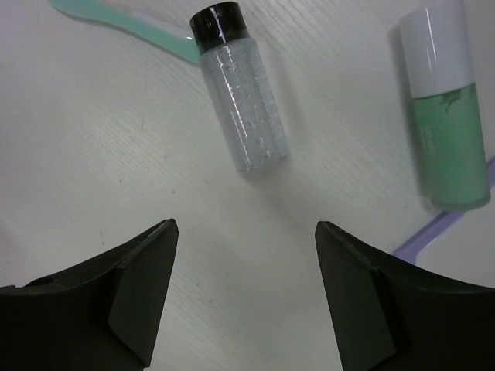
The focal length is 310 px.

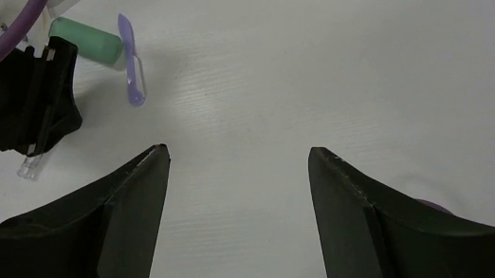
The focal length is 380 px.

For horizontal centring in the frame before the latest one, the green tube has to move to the left.
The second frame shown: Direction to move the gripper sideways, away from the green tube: right.
